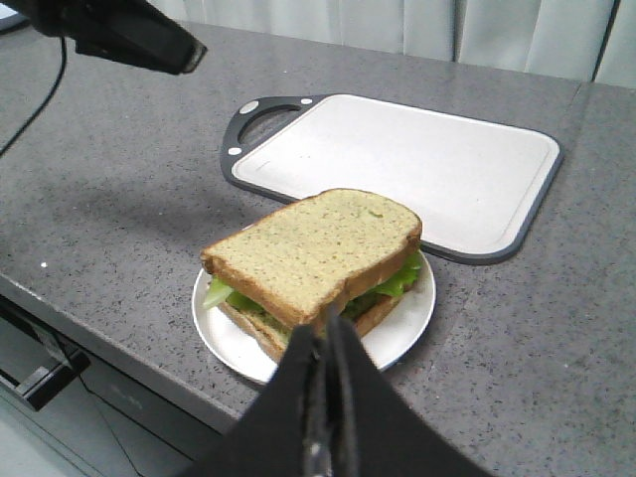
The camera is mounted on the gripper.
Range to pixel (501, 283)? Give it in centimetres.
39.2 centimetres.
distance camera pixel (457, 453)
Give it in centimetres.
6.5 centimetres.
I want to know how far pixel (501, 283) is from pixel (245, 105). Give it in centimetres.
38.5 centimetres.
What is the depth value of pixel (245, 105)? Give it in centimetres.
62.2 centimetres.
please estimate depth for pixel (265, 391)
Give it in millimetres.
84 millimetres.
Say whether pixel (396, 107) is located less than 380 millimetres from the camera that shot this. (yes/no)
No.
